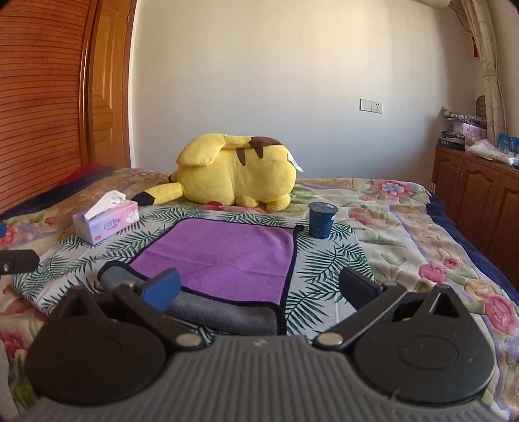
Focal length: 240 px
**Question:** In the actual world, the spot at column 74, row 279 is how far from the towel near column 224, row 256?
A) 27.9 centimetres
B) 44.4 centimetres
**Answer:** A

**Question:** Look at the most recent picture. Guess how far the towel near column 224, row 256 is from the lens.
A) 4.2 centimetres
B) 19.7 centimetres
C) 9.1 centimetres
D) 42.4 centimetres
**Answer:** D

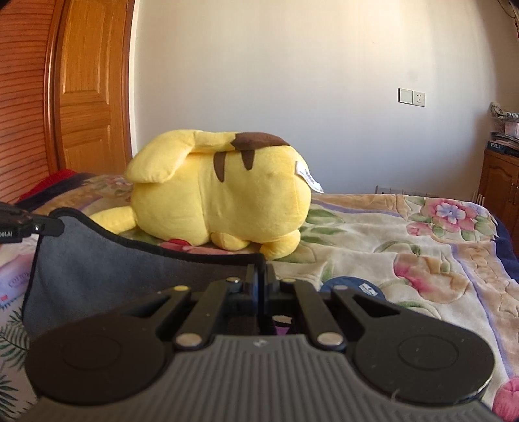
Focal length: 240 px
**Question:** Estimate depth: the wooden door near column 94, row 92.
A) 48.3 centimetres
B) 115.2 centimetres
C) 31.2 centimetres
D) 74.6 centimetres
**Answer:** B

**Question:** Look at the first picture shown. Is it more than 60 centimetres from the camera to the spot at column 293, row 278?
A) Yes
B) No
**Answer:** B

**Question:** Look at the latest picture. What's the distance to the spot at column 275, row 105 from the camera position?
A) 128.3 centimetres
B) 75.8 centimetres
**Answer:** A

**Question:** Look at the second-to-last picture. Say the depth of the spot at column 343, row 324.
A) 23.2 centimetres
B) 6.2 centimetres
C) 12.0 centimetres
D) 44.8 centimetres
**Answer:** B

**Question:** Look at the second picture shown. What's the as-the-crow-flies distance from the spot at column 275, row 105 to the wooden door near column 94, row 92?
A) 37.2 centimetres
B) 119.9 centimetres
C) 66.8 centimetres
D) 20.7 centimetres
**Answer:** B

